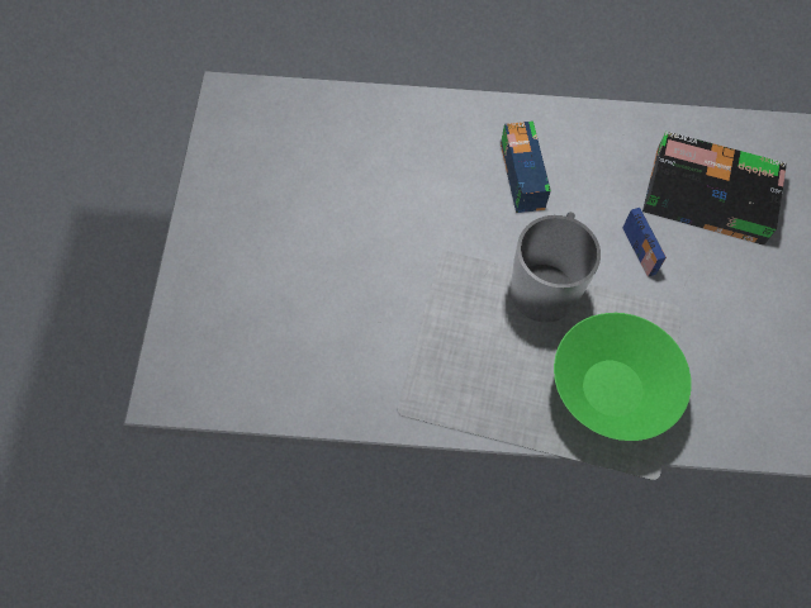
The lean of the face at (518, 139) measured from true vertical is 90°.
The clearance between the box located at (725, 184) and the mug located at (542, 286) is 11.7 cm.
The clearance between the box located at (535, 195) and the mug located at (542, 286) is 5.0 cm.
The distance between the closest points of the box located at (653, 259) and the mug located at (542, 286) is 8.1 cm.
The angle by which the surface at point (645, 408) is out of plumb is 45°.
